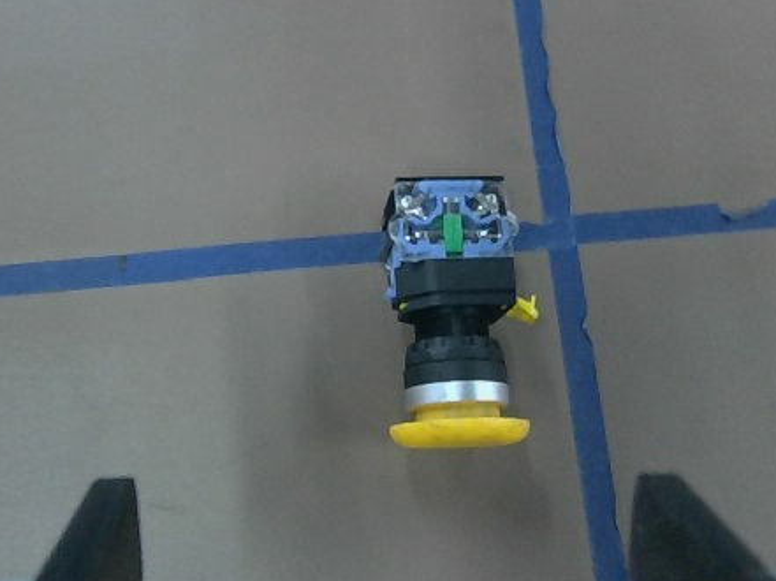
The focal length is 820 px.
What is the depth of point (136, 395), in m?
0.245
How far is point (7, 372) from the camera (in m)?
0.245
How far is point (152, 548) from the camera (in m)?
0.238
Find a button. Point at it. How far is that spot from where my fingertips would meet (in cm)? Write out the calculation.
Where the fingertips would meet: pixel (383, 502), depth: about 15.9 cm
Button: pixel (451, 323), depth: about 22.9 cm
Ahead = object depth - fingertip depth = 22.9 - 15.9 = 7.0 cm
Right of the fingertips: about 2.4 cm
Down from the fingertips: about -3.3 cm
Total distance = sqrt(ahead^2 + right^2 + down^2) = sqrt(7.0^2 + 2.4^2 + (-3.3)^2) = 8.1 cm
